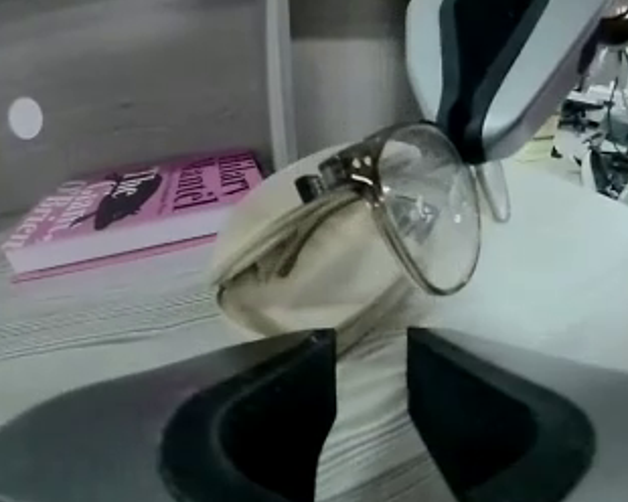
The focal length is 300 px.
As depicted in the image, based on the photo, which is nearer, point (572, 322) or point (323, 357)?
point (323, 357)

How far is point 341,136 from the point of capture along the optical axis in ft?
1.34

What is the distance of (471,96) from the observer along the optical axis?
0.10 m

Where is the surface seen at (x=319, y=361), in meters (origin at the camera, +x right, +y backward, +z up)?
(0.001, -0.105, -0.037)

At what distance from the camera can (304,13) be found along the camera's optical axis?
0.30m

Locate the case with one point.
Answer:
(292,266)

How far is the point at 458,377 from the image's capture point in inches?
3.00

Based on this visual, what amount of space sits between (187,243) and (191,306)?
77mm

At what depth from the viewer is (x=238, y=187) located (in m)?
0.27

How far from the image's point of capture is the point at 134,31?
0.27 meters

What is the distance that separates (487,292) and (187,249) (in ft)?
0.74

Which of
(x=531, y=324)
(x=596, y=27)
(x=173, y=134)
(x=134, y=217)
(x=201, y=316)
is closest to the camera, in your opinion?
(x=596, y=27)

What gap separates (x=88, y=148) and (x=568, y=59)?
453mm

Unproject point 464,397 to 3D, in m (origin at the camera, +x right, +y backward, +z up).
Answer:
(0.037, -0.072, -0.040)

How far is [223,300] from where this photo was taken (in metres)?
0.17

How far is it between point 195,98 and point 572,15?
371 millimetres

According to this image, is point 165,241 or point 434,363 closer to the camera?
point 434,363

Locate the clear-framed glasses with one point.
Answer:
[428, 205]

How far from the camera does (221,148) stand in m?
0.37
